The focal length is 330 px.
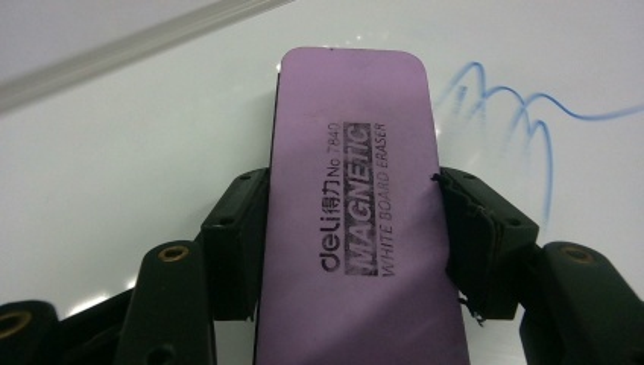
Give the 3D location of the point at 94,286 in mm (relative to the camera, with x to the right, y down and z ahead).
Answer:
(-77, 35, 111)

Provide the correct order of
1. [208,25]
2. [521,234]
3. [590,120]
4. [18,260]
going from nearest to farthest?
[521,234] < [18,260] < [590,120] < [208,25]

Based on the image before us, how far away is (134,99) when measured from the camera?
14.4 centimetres

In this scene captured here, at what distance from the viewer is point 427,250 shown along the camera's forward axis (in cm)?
8.2

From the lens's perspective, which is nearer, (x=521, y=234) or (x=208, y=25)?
(x=521, y=234)

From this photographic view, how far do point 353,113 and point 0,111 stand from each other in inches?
6.05

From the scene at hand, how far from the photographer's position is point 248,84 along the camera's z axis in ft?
0.482

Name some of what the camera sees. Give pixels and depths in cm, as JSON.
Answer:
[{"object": "blue scribble", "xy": [524, 105], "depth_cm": 14.2}, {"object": "purple eraser", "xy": [357, 221], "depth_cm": 8.3}]

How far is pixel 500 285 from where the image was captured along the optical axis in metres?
0.068

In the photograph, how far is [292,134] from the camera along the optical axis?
0.303 ft

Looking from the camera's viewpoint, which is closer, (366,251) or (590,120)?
(366,251)

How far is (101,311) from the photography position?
2.39 inches

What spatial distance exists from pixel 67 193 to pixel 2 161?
33mm

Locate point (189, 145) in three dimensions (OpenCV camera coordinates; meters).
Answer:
(-0.054, -0.015, 0.134)

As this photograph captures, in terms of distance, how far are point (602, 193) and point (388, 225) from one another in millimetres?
100

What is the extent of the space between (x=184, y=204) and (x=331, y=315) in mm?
76

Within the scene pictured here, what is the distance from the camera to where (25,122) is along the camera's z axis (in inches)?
5.46

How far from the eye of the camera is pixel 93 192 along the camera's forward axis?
0.125m
